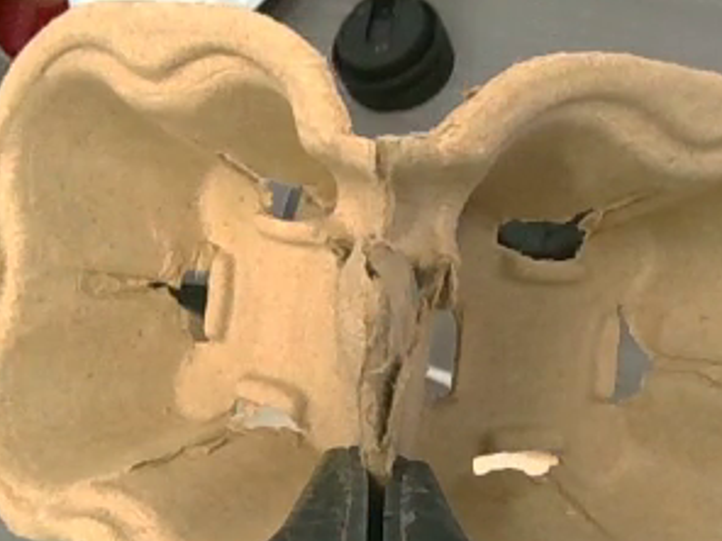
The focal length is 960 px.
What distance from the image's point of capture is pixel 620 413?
0.632 feet

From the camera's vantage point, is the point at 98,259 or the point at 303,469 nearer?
the point at 303,469

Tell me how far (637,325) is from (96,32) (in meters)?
0.12

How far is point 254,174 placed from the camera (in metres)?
0.20

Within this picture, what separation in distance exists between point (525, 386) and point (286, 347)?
0.05 m

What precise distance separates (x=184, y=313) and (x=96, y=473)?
42mm

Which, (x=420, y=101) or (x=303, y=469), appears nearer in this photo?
(x=303, y=469)

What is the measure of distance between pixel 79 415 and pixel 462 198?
10.2cm

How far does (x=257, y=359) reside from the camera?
0.20 m

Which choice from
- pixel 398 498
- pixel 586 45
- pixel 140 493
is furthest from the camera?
pixel 586 45

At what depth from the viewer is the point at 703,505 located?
0.18 m

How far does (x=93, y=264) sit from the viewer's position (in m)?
0.20

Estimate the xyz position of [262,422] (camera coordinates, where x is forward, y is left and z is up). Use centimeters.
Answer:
(19.9, 2.1, -3.2)

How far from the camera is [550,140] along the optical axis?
0.495 feet

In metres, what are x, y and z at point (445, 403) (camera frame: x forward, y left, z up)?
(0.175, -0.016, -0.025)

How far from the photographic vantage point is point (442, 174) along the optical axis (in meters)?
0.14

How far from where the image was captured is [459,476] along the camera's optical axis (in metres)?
0.18

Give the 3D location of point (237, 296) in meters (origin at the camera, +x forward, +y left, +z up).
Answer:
(0.210, 0.027, -0.006)

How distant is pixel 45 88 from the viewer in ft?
0.61

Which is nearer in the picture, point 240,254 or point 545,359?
point 545,359

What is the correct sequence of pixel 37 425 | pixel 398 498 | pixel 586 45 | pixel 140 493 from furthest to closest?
pixel 586 45 → pixel 37 425 → pixel 140 493 → pixel 398 498

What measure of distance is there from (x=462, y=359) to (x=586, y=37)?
24.22 inches

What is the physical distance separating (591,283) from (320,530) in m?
0.10
